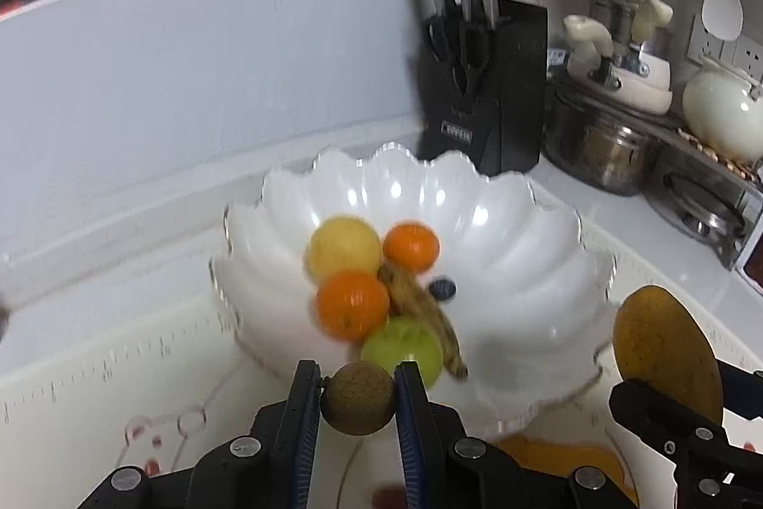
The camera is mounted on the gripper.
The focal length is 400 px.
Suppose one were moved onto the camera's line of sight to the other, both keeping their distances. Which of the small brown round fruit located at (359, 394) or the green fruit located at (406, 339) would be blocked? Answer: the green fruit
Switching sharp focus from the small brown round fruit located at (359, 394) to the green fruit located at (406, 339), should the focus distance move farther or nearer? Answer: farther
